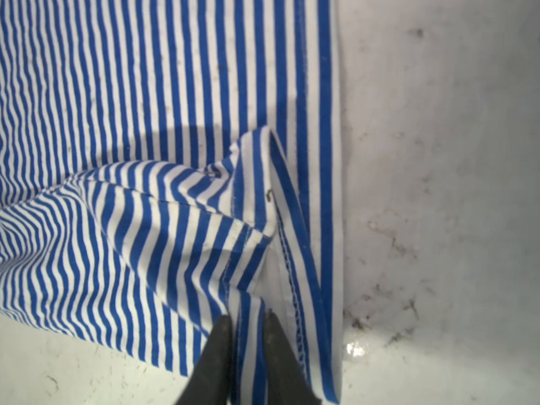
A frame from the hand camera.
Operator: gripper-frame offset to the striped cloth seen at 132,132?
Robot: Left 2.6 inches, up 2.4 inches, forward 2.8 inches.
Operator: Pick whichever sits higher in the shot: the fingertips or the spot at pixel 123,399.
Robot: The fingertips.
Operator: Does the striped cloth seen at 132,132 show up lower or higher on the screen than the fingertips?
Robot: Higher.
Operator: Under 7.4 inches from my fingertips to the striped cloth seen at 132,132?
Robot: Yes.
